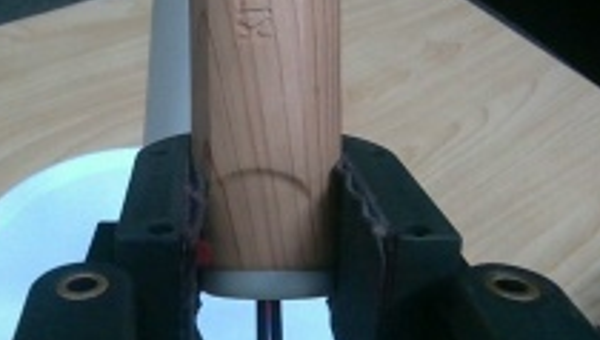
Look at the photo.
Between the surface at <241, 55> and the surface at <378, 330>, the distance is five centimetres.
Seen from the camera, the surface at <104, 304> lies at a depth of seven centimetres.
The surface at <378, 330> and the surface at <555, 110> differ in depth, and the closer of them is the surface at <378, 330>.
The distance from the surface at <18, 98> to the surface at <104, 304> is thirty-six centimetres.
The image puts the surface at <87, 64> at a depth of forty-two centimetres.
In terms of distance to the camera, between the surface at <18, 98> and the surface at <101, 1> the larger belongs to the surface at <101, 1>.
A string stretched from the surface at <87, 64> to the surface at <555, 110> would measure thirty-five centimetres.
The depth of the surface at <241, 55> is ten centimetres.
